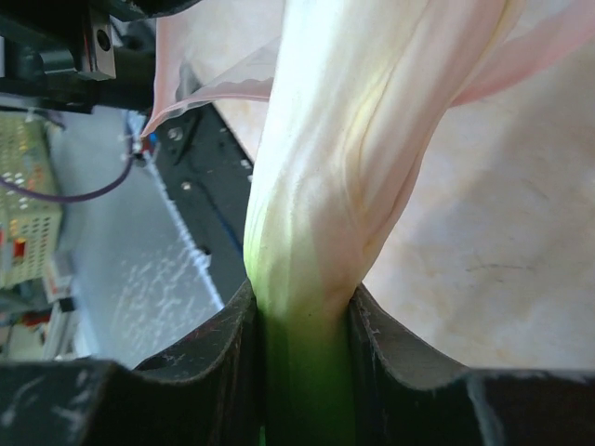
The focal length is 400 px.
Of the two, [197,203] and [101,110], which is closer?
[197,203]

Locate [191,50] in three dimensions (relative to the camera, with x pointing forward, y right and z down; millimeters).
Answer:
(407, -105, -173)

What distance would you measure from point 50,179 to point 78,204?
134 millimetres

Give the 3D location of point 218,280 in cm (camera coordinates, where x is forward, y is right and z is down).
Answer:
(38.4, -7.4, 5.4)

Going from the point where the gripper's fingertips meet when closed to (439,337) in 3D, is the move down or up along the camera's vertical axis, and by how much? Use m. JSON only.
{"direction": "down", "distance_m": 0.045}

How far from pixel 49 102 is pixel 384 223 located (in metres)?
0.369

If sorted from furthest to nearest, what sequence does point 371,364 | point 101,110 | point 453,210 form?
point 101,110 > point 453,210 > point 371,364

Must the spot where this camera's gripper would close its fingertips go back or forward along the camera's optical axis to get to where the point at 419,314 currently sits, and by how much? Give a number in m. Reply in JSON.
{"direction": "forward", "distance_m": 0.087}

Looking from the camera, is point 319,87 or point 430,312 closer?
point 319,87

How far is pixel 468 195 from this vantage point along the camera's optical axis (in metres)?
0.210

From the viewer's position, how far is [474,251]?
209 millimetres

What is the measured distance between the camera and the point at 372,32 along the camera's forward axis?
9.5cm

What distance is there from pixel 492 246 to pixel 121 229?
483 millimetres

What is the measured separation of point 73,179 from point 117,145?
200 mm

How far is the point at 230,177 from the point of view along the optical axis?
366 millimetres

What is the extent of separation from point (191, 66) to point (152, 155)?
120 mm

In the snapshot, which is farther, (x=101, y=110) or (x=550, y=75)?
(x=101, y=110)

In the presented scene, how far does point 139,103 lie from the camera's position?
0.438m

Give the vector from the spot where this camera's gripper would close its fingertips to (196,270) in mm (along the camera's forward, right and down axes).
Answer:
(263, -105, 27)

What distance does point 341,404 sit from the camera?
10.6 cm

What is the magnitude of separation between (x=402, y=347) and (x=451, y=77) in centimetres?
6.7

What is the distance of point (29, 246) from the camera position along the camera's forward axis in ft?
2.418

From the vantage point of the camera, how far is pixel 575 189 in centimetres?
17.4

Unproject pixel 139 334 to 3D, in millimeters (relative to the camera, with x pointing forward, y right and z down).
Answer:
(524, -201, 144)

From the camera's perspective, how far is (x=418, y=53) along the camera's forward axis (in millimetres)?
95

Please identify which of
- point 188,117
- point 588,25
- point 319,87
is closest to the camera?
point 319,87

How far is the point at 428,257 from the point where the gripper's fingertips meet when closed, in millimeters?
108
